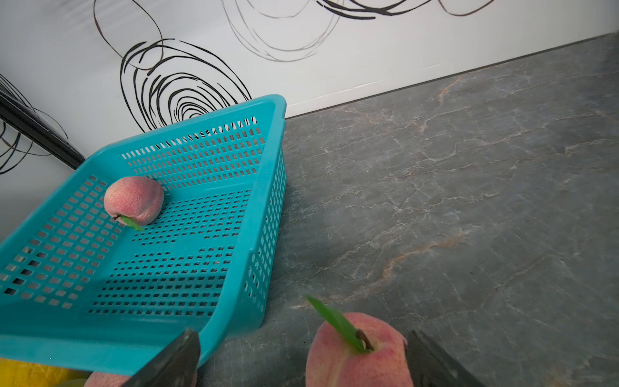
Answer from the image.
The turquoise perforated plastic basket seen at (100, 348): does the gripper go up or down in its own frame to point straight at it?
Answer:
Down
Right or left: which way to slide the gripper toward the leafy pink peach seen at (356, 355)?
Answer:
Right
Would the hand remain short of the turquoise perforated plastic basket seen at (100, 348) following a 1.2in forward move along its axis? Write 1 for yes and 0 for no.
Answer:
0
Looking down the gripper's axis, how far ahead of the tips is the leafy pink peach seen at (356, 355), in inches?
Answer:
0.4in
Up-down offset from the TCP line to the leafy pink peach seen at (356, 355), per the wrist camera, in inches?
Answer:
Down 1.7in
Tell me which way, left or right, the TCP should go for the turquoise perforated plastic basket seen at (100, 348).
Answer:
Left
